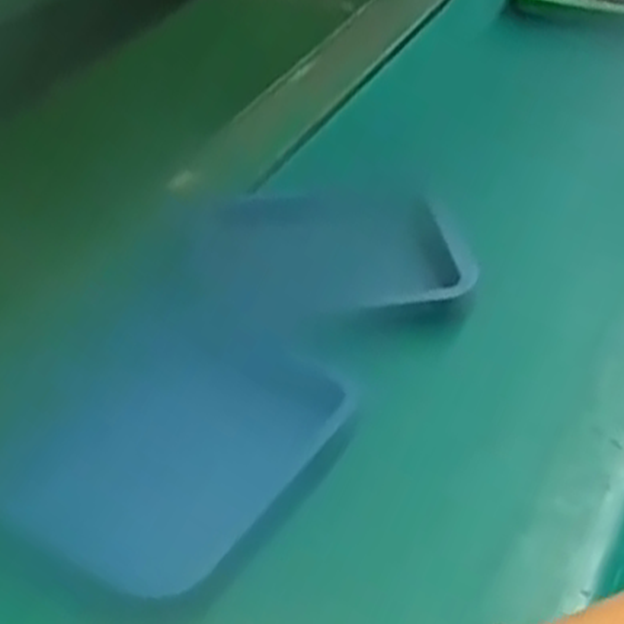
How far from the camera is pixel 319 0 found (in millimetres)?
947

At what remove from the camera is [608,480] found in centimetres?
49.0

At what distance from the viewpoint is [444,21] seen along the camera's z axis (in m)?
0.864

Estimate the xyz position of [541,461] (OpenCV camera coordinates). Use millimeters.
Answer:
(114, 74, 501)

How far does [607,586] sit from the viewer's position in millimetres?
450

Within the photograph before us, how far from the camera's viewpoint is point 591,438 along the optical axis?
50.9 cm

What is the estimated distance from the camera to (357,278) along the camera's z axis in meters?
0.615

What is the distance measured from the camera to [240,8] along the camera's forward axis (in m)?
0.974

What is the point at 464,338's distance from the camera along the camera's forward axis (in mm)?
583

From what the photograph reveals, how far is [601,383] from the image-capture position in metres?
0.555
